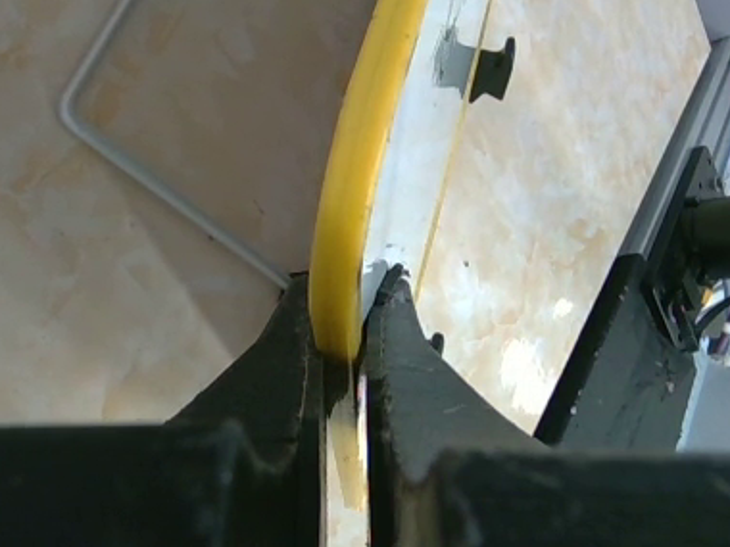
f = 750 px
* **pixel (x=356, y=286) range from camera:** 9.6 cm.
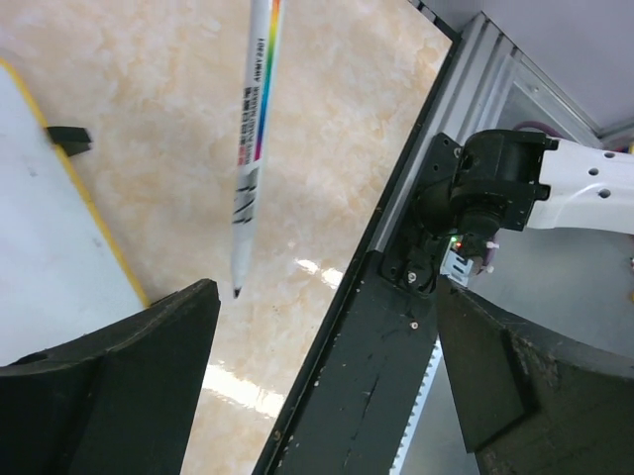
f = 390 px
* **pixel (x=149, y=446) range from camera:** 9.3 cm.
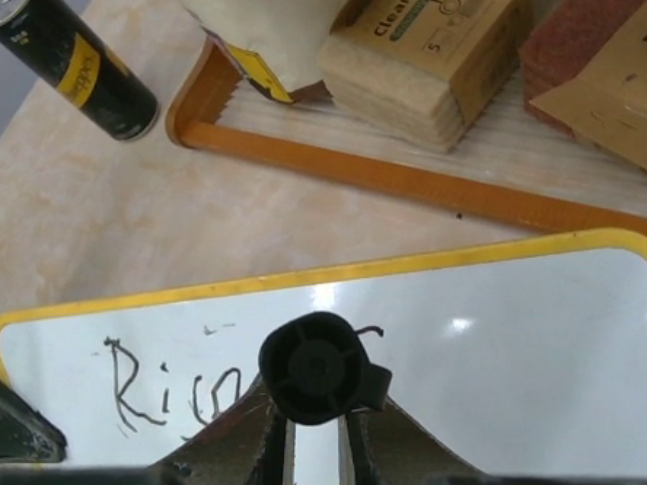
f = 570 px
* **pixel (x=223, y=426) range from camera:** 9.5 cm.
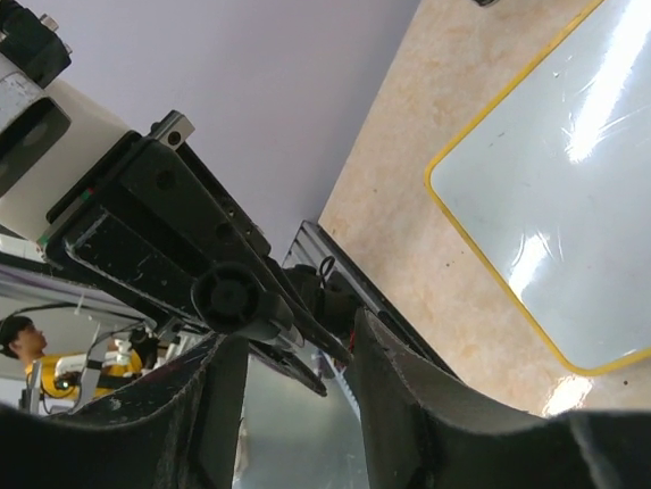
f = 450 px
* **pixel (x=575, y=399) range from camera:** 36.6 cm.
